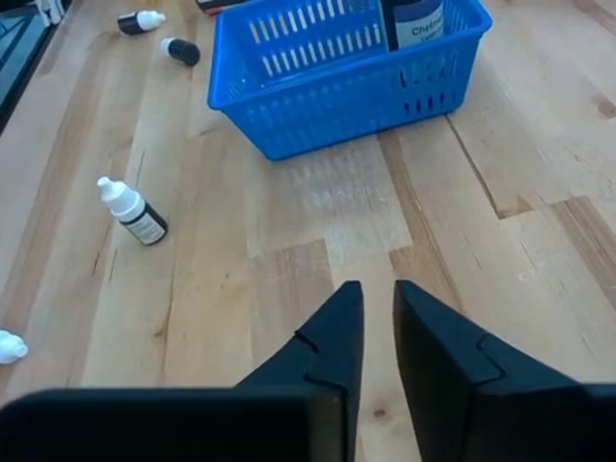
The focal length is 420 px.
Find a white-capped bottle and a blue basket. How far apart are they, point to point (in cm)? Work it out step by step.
White-capped bottle: at (133, 212), depth ≈ 23.2 cm
Blue basket: at (312, 86), depth ≈ 22.1 cm
Gap in the image plane ≈ 12.0 cm
Depth gap = 23.2 - 22.1 = 1.1 cm
Total distance = √(gap in the image plane² + depth gap²) = √(12.0² + 1.1²) = 12.1 cm
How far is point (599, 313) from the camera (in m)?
0.172
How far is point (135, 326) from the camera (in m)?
0.221
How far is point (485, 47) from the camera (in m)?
0.291
